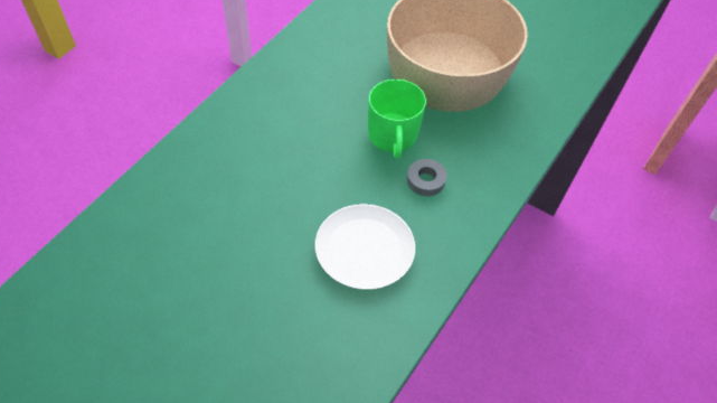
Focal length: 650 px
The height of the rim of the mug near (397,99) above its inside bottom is 3.2 inches.
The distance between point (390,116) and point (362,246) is 11.3 inches.
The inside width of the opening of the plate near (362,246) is 6.1 inches.
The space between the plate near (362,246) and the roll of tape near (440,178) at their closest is 2.7 inches.
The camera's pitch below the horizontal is 54 deg.
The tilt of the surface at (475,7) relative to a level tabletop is 83 deg.
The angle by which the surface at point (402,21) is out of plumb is 8 deg.
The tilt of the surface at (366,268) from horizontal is 0 deg.
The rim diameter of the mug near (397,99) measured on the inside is 3.7 inches.
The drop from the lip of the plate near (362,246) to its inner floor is 0.6 inches.
